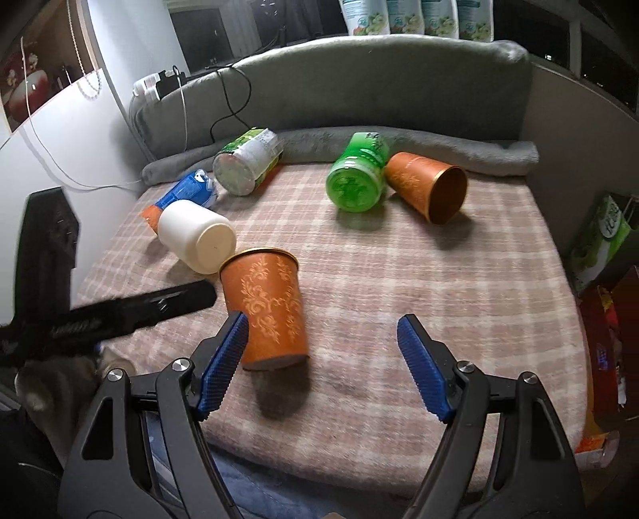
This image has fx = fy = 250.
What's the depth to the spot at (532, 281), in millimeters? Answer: 181 millimeters
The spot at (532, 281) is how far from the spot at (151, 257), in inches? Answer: 19.9 inches
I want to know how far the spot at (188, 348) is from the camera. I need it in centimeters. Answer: 21.5 centimeters
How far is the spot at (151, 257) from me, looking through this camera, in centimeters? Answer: 32.6 centimeters
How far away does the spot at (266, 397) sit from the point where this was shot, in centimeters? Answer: 17.4 centimeters
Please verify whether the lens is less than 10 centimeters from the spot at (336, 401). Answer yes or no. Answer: no
